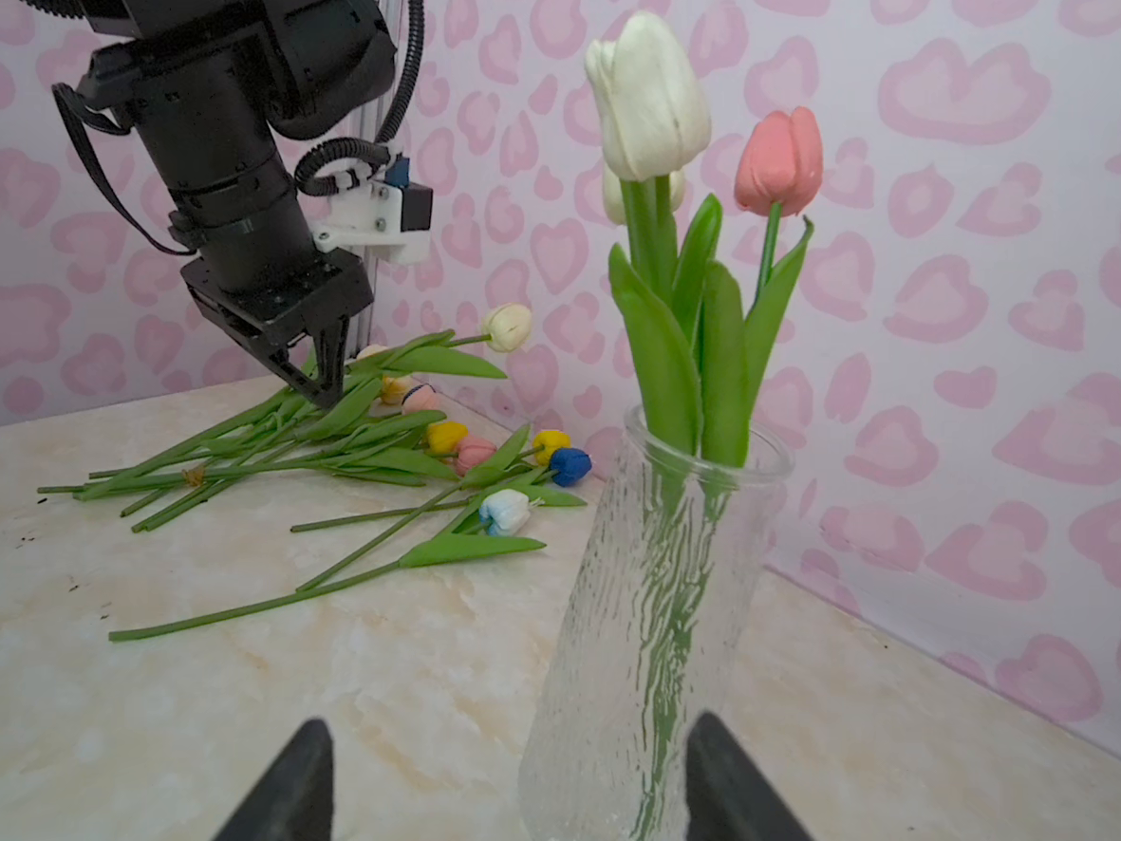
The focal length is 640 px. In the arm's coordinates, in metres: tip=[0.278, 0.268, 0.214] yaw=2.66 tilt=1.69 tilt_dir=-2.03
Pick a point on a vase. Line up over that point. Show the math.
Vase: at (641, 667)
Where the gripper would land: below the picture
Offset right in the picture ~ 0.071 m
Offset up in the picture ~ 0.131 m
Picture right, in the arm's axes = (cos(yaw), sin(yaw)) = (cos(2.66), sin(2.66)) = (-0.886, 0.463)
Picture up, in the arm's axes = (-sin(yaw), cos(yaw)) = (-0.463, -0.886)
Move = offset right * picture right + offset up * picture up = 0.071 * (-0.886, 0.463) + 0.131 * (-0.463, -0.886) = (-0.124, -0.083) m
Goal = tip + move = (0.278, 0.268) + (-0.124, -0.083) = (0.154, 0.185) m
Length of the move = sqrt((-0.124)**2 + (-0.083)**2) = 0.149 m
Lined up to begin with (within 0.02 m)? 0.149 >= 0.02, so no
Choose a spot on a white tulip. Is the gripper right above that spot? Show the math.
White tulip: at (647, 90)
Where the gripper would land: below the picture
Offset right in the picture ~ 0.028 m
Offset up in the picture ~ 0.133 m
Picture right, in the arm's axes = (cos(yaw), sin(yaw)) = (cos(2.66), sin(2.66)) = (-0.886, 0.463)
Picture up, in the arm's axes = (-sin(yaw), cos(yaw)) = (-0.463, -0.886)
Move = offset right * picture right + offset up * picture up = 0.028 * (-0.886, 0.463) + 0.133 * (-0.463, -0.886) = (-0.086, -0.105) m
Goal = tip + move = (0.278, 0.268) + (-0.086, -0.105) = (0.192, 0.163) m
Length of the move = sqrt((-0.086)**2 + (-0.105)**2) = 0.136 m
Lined up (within 0.02 m)? 0.136 >= 0.02, so no
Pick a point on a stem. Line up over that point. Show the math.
Stem: at (299, 596)
Where the gripper would land: below the picture
Offset right in the picture ~ -0.103 m
Offset up in the picture ~ 0.278 m
Picture right, in the arm's axes = (cos(yaw), sin(yaw)) = (cos(2.66), sin(2.66)) = (-0.886, 0.463)
Picture up, in the arm's axes = (-sin(yaw), cos(yaw)) = (-0.463, -0.886)
Move = offset right * picture right + offset up * picture up = -0.103 * (-0.886, 0.463) + 0.278 * (-0.463, -0.886) = (-0.037, -0.294) m
Goal = tip + move = (0.278, 0.268) + (-0.037, -0.294) = (0.241, -0.026) m
Length of the move = sqrt((-0.037)**2 + (-0.294)**2) = 0.296 m
Lined up to begin with (within 0.02 m)? 0.296 >= 0.02, so no
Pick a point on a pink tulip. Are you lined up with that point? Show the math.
Pink tulip: at (780, 161)
Where the gripper would land: below the picture
Offset right in the picture ~ 0.107 m
Offset up in the picture ~ 0.215 m
Picture right, in the arm's axes = (cos(yaw), sin(yaw)) = (cos(2.66), sin(2.66)) = (-0.886, 0.463)
Picture up, in the arm's axes = (-sin(yaw), cos(yaw)) = (-0.463, -0.886)
Move = offset right * picture right + offset up * picture up = 0.107 * (-0.886, 0.463) + 0.215 * (-0.463, -0.886) = (-0.194, -0.141) m
Goal = tip + move = (0.278, 0.268) + (-0.194, -0.141) = (0.084, 0.127) m
Length of the move = sqrt((-0.194)**2 + (-0.141)**2) = 0.240 m
Lined up (within 0.02 m)? 0.240 >= 0.02, so no
